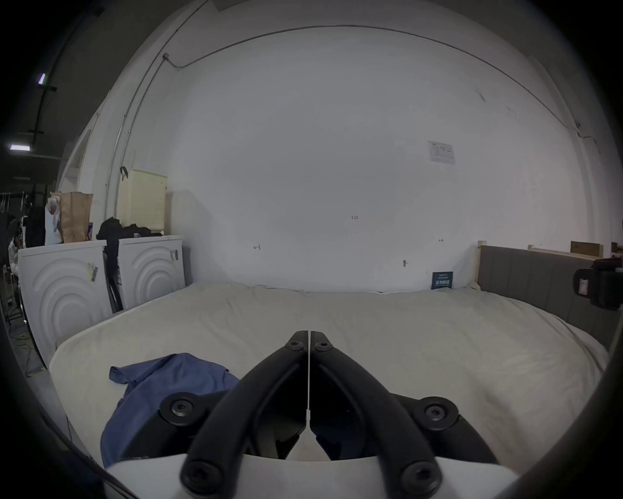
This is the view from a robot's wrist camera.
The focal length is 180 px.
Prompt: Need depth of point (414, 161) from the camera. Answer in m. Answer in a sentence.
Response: The range from the camera to point (414, 161) is 1.024 metres.

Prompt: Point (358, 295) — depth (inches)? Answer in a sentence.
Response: Point (358, 295) sits 40.0 inches from the camera.

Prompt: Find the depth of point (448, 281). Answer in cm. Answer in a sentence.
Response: The camera is separated from point (448, 281) by 105.0 centimetres.

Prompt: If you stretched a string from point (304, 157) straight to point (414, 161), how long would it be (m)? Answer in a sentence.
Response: A string stretched from point (304, 157) to point (414, 161) would measure 0.746 metres.

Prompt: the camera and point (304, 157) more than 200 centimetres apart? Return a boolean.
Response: False

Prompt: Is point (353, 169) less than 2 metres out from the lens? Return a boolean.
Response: True

